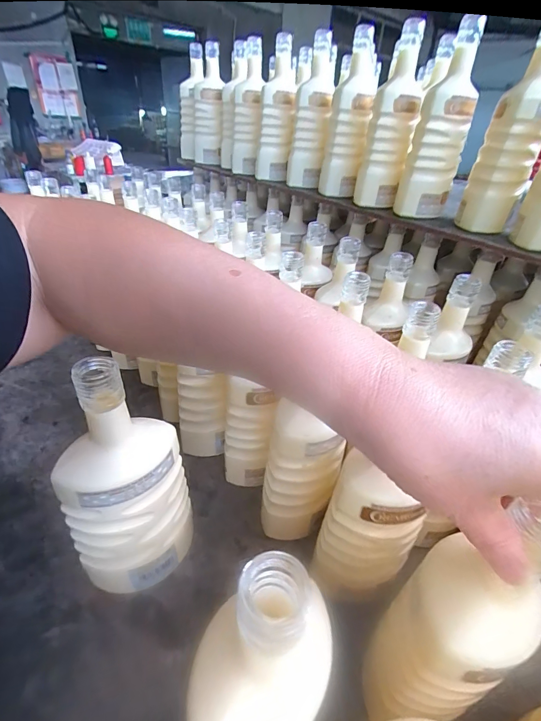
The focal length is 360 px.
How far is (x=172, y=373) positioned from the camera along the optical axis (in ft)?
1.678

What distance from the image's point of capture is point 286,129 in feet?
2.344

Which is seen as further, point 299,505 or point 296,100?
point 296,100

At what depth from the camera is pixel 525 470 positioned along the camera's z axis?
5.81 inches

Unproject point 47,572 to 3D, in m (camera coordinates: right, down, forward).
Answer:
(-0.234, 0.223, 0.380)

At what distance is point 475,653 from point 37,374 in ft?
2.309

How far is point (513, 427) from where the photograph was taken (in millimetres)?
153

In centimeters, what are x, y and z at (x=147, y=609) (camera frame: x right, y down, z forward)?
(-12.2, 24.7, 35.8)

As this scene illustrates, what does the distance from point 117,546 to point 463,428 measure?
302 millimetres

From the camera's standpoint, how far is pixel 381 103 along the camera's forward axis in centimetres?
56.6

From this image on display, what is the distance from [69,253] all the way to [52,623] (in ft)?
1.168

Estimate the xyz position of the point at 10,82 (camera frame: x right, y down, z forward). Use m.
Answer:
(-1.257, -1.343, 1.744)

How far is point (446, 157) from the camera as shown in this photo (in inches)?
21.21

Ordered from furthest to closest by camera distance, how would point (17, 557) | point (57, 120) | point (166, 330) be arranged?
point (57, 120) → point (17, 557) → point (166, 330)

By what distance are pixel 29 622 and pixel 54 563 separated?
5.4cm

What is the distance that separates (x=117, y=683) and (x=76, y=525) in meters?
0.142

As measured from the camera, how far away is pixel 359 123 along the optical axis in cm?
61.5

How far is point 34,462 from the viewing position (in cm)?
48.4

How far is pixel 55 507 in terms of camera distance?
17.44 inches

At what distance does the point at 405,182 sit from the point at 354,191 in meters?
0.107

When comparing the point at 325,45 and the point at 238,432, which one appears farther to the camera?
the point at 325,45

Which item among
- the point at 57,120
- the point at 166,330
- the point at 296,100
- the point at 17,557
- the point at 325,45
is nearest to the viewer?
the point at 166,330

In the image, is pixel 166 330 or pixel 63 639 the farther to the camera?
pixel 63 639
